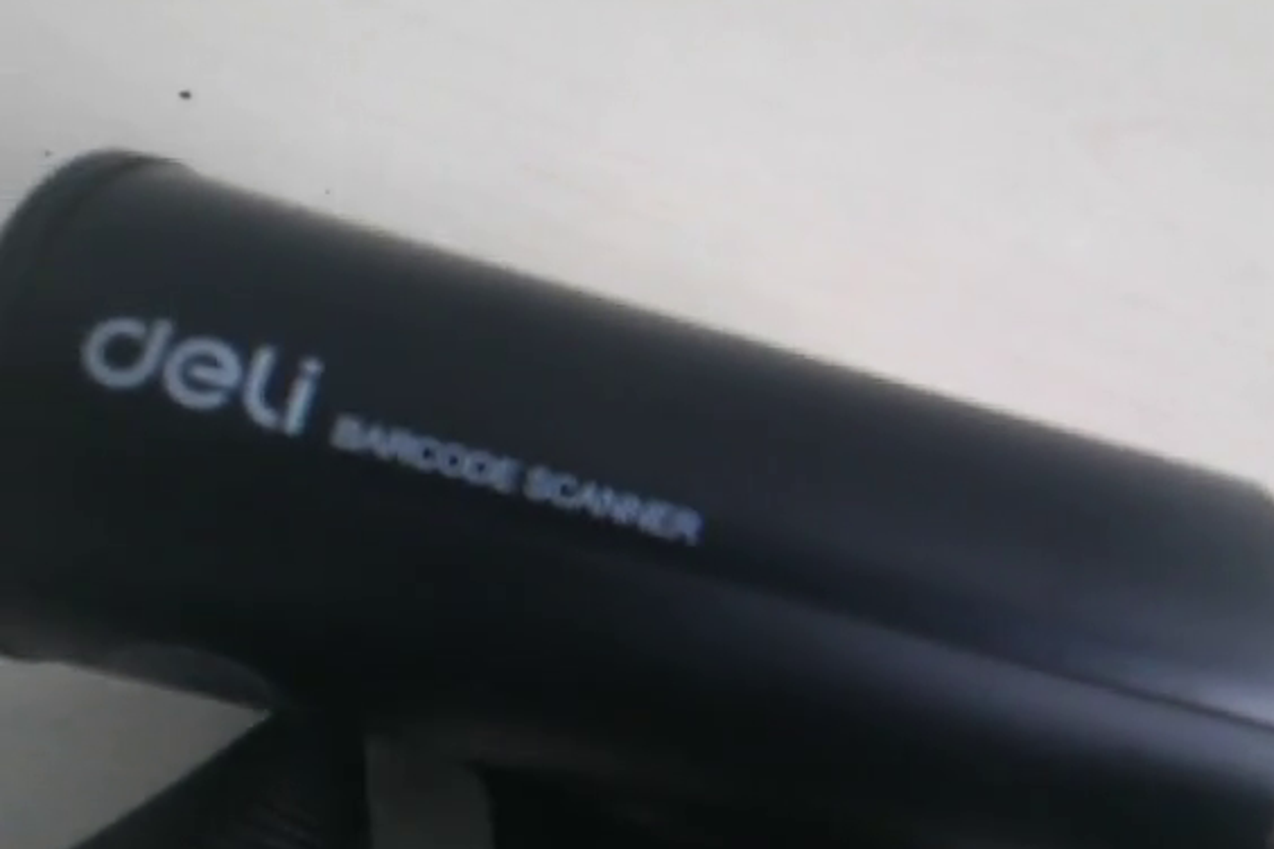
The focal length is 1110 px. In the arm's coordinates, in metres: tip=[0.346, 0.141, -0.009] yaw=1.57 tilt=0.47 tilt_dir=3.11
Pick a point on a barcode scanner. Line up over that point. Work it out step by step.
Barcode scanner: pixel (836, 624)
Spot straight below the gripper: (714, 761)
Offset right in the image ≈ 0.006 m
Offset up in the image ≈ 0.016 m
Image right, in the arm's axes = (cos(yaw), sin(yaw)) = (cos(1.57), sin(1.57)) = (0.001, 1.000)
Image up, in the arm's axes = (-sin(yaw), cos(yaw)) = (-1.000, 0.001)
Move = offset right × image right + offset up × image up = 0.006 × (0.001, 1.000) + 0.016 × (-1.000, 0.001) = (-0.016, 0.006) m
Goal = tip + move = (0.346, 0.141) + (-0.016, 0.006) = (0.330, 0.147) m
Distance to move = √((-0.016)² + 0.006²) = 0.017 m
Lined up already (within 0.02 m)? 0.017 < 0.02, so yes
